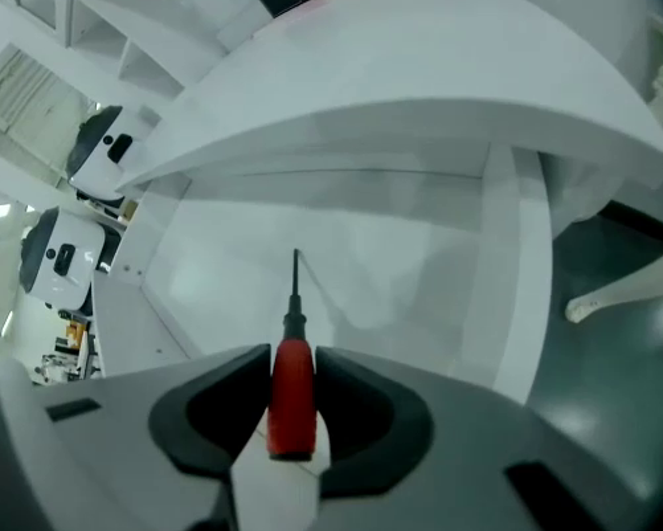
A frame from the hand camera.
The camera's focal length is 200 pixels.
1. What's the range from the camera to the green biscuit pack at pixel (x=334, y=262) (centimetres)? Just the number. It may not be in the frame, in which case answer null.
null
2. Estimate how far from the lens the screwdriver at pixel (x=294, y=404) is. (Unit: centimetres) Just the number. It may not be in the frame, in which case answer null.
8.5
